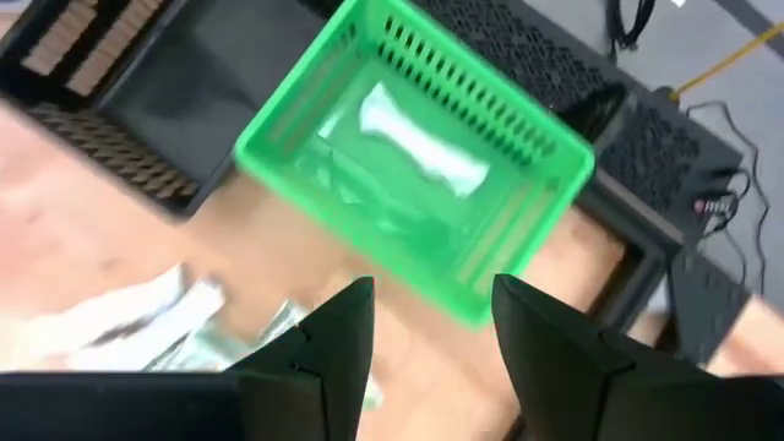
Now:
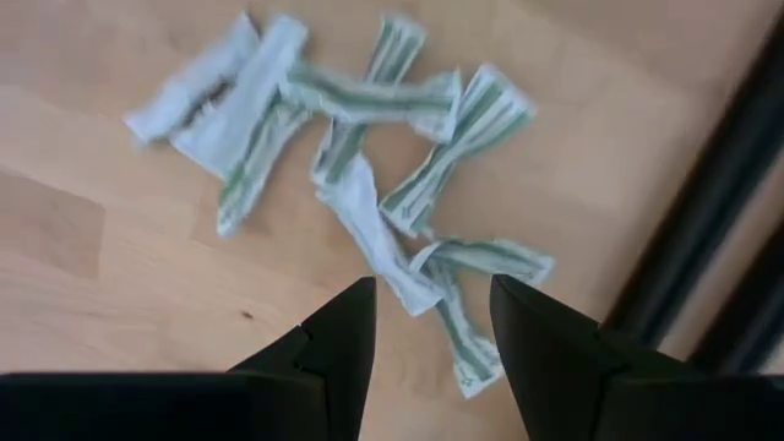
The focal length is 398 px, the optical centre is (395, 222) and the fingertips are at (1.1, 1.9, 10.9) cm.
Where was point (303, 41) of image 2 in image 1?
[216, 310]
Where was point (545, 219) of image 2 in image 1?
out of view
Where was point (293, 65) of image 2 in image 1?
[203, 325]
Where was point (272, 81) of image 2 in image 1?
[182, 329]
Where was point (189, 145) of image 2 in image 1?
[87, 362]
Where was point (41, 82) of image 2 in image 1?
out of view
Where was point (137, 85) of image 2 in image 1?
[59, 296]
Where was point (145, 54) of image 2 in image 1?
[75, 272]
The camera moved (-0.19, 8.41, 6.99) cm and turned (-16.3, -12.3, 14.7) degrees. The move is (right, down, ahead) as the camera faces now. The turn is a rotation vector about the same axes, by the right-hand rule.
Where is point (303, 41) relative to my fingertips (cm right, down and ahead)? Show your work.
In image 1: (216, 310)
Lens distortion: small
Corrected for the turn = (216, 310) rotated by (16.3, 12.3, -14.7) degrees = (326, 222)
Disparity in y = 222 − 41 = 181 px
Pixels from centre = 222 − 222 = 0 px
Depth = (focal length × move down − pixels from centre × move ahead) ÷ disparity = (398 × 8.41 − 0 × 6.99) ÷ 181 = (3347.18 − 0) ÷ 181 = 3347.18 ÷ 181 = 18.5 cm
Right of the camera ≈ -4.4 cm
Down from the camera ≈ -8.5 cm
Offset = (right, down, depth) − fingertips = (-4.4, -8.5, 18.5) − (1.1, 1.9, 10.9) = (-5.5, -10.4, 7.6) cm
Between the fingers? no
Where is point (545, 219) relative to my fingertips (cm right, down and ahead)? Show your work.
In image 1: out of view, so can't triangulate
Estimated depth ≈ 20.5 cm
Right of the camera = (x − centre x) × depth ÷ focal length = (545 − 395) × 20.5 ÷ 398 = 7.7 cm
Down from the camera = (y − centre y) × depth ÷ focal length = (219 − 222) × 20.5 ÷ 398 = -0.2 cm
Offset = (right, down, depth) − fingertips = (7.7, -0.2, 20.5) − (1.1, 1.9, 10.9) = (6.6, -2.1, 9.6) cm
Between the fingers? no
